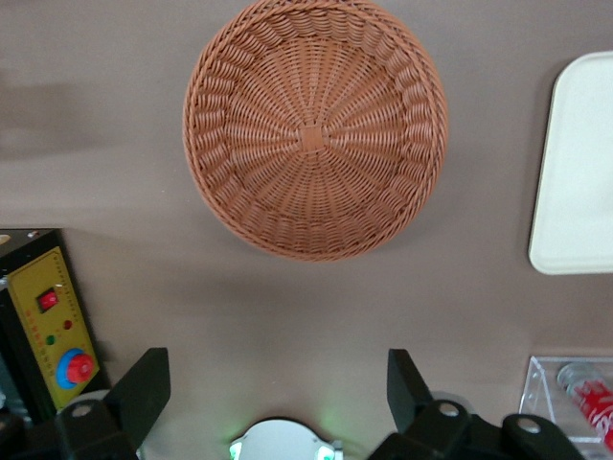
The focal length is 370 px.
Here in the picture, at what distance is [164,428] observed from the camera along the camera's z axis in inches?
27.11

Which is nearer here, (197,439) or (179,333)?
(179,333)

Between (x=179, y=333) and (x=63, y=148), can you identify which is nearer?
(x=63, y=148)

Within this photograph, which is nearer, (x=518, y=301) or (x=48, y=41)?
(x=48, y=41)

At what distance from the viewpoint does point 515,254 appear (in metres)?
0.496

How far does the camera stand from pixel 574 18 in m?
0.390

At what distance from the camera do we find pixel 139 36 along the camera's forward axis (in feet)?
1.428

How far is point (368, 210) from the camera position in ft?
1.545

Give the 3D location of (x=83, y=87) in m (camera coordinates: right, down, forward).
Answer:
(-0.283, -0.185, 0.463)

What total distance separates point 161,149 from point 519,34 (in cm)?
44.2

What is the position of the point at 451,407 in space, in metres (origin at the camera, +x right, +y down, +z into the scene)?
(0.040, 0.048, 0.103)

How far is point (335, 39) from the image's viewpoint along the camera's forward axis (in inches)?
15.89

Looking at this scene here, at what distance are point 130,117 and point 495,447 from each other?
1.673ft

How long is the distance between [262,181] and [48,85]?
29.6 centimetres

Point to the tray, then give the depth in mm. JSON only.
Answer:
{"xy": [579, 172], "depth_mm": 448}

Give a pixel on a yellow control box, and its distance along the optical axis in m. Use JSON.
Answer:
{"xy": [53, 316], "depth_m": 0.522}

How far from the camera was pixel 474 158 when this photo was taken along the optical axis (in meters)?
0.453

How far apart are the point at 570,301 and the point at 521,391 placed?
0.171 m

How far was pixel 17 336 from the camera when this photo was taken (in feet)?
1.538
